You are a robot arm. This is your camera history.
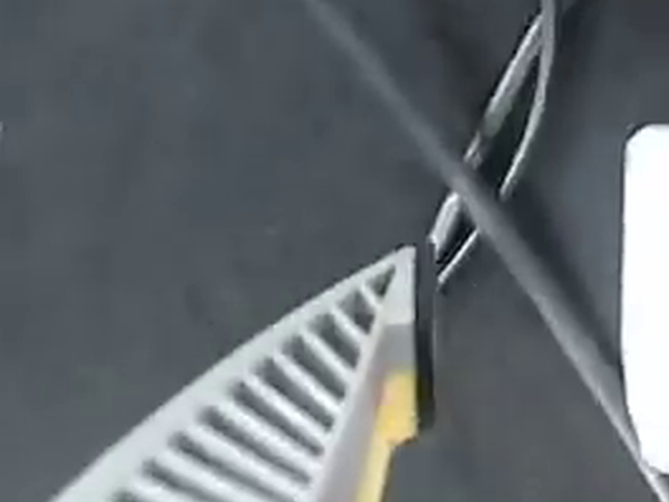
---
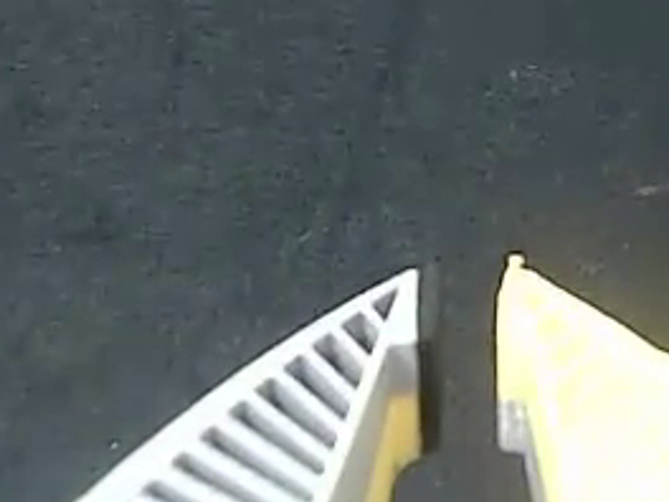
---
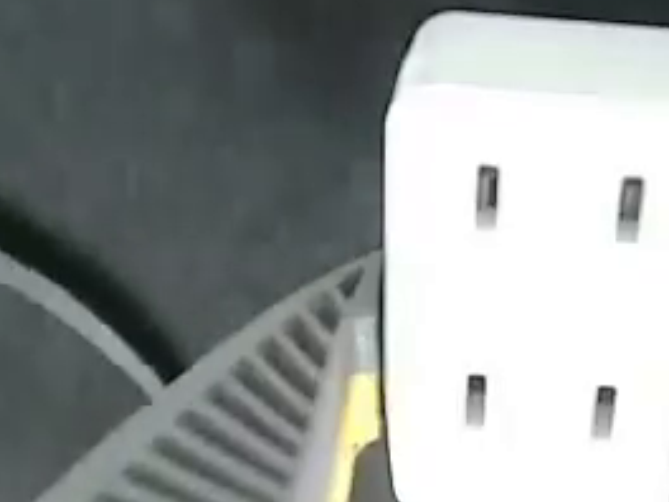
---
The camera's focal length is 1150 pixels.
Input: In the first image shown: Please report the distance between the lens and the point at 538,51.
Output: I'd say 0.186 m.
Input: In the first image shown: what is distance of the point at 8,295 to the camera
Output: That's 0.213 m.
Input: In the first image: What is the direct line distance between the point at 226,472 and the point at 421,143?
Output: They're about 0.099 m apart.
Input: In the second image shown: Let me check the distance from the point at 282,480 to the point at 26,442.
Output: Roughly 0.139 m.
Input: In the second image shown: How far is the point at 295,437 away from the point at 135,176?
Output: Roughly 0.162 m.
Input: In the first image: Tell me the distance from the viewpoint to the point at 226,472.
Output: The depth is 0.100 m.
